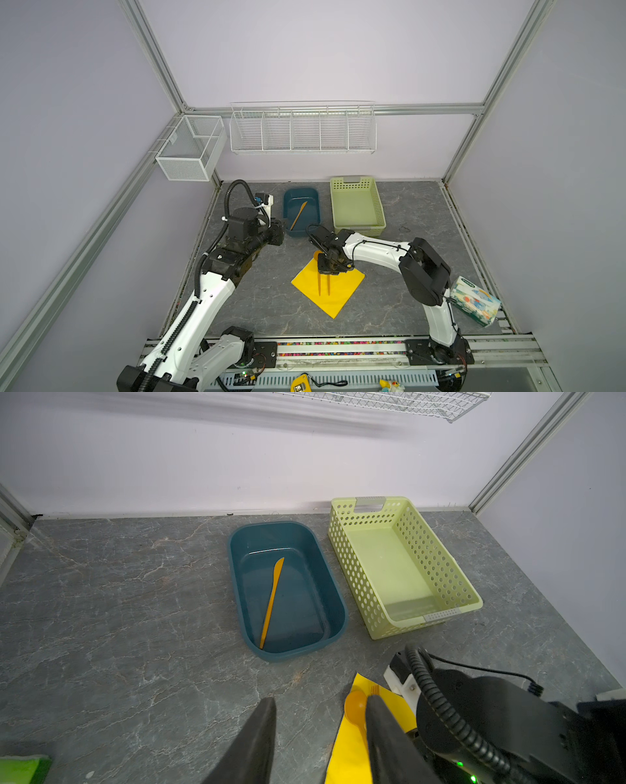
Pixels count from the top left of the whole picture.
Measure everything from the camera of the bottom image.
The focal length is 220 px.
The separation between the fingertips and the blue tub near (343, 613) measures 26.9 cm.
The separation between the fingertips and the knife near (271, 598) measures 32.4 cm.
